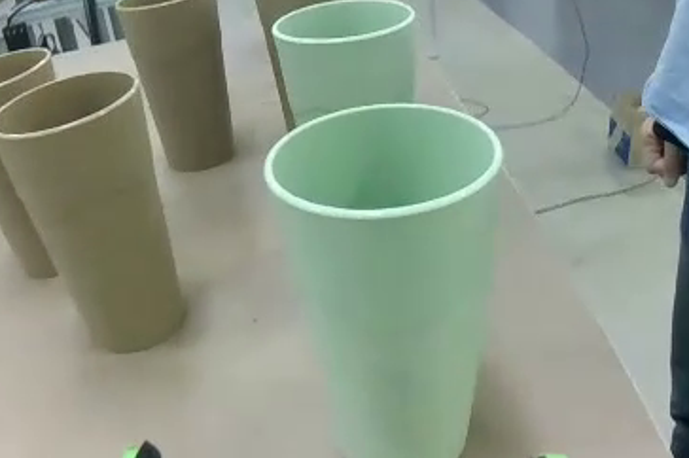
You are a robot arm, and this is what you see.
**Question:** Which way, left or right, should the tan cup at pixel (72, 140) be dragged across the image to reach the mint cup at pixel (387, 190)?
(A) left (B) right
**Answer:** B

**Question:** Quick check: is the tan cup at pixel (72, 140) narrow enough for fingers that open to 200 millimeters?
(A) No (B) Yes
**Answer:** B

**Question:** Is the mint cup at pixel (387, 190) narrow enough to fit between gripper fingers that open to 100 millimeters?
(A) No (B) Yes
**Answer:** B

